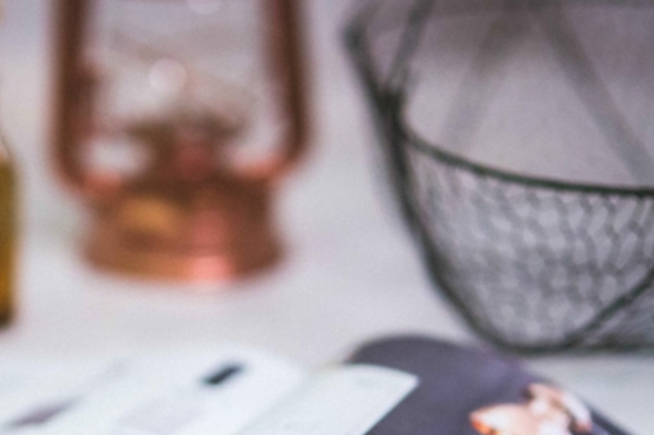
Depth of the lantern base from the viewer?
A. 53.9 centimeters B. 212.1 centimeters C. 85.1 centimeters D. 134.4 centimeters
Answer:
C
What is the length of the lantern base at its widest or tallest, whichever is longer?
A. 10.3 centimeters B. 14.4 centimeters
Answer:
A
